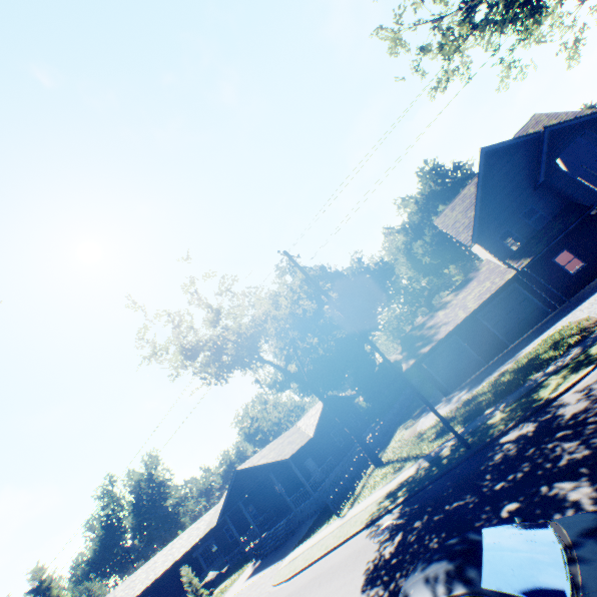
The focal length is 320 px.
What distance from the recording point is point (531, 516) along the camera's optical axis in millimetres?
7281

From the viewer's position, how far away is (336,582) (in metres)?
12.2

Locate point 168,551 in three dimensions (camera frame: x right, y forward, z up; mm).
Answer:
(-17576, 44255, -34342)

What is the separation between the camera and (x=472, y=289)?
2552 centimetres

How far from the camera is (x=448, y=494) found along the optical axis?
11.3m

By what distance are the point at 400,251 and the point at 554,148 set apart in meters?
45.9

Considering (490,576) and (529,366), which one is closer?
(490,576)

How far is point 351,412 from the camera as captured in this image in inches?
1495

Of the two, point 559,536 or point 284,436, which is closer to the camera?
point 559,536

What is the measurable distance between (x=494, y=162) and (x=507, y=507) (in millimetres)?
23030

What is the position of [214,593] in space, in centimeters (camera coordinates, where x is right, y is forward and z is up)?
(-774, 3036, -2741)

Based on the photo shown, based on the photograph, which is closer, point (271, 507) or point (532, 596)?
point (532, 596)

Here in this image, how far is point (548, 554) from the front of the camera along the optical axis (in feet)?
14.6

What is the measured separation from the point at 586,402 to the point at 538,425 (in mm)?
1634

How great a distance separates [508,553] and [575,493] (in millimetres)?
3644

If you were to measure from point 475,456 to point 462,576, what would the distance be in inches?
352

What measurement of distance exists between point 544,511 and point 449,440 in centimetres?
900

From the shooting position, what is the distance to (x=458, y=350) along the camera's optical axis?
24754 mm

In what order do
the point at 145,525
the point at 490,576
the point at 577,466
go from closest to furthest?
the point at 490,576
the point at 577,466
the point at 145,525

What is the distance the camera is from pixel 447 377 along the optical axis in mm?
25219

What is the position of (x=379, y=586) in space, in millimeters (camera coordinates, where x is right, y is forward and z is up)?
(2407, 9687, -8549)

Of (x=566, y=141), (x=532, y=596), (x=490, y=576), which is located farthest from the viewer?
(x=566, y=141)

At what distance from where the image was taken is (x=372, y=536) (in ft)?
43.6
